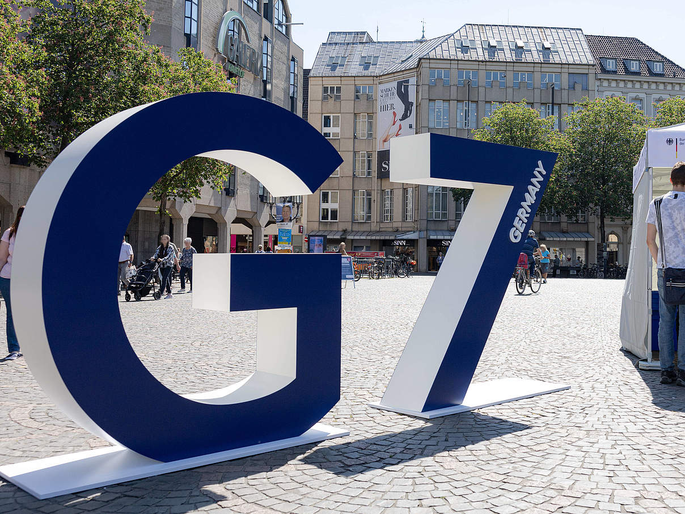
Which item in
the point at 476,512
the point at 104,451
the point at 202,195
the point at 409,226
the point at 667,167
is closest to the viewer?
the point at 476,512

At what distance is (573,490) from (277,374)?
2.08m

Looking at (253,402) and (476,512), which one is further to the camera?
(253,402)

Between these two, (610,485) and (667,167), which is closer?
(610,485)

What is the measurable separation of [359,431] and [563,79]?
196 ft

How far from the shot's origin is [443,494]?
3504 mm

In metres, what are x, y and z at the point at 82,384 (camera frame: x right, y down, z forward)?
(-1.34, 0.66, 3.53)

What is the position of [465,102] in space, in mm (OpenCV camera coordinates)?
(10477, -13138, 58156)

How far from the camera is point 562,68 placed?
58.7 meters

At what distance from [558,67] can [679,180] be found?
5681cm

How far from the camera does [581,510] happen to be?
10.8 ft

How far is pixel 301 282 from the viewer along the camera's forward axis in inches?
182

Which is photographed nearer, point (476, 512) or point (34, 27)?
point (476, 512)

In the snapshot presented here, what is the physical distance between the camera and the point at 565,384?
6523 mm

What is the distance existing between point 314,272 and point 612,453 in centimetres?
222

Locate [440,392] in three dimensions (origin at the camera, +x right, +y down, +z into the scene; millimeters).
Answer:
(778, 1069, 5387)

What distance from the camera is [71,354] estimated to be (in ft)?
11.4

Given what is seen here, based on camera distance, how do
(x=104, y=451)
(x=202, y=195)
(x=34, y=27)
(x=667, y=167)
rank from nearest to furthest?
(x=104, y=451), (x=667, y=167), (x=34, y=27), (x=202, y=195)

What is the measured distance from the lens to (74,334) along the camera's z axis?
350 cm

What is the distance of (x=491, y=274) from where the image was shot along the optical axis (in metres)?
5.60

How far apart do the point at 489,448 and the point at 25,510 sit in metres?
2.69

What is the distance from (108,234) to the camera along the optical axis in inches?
145

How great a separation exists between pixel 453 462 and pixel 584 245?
193 feet
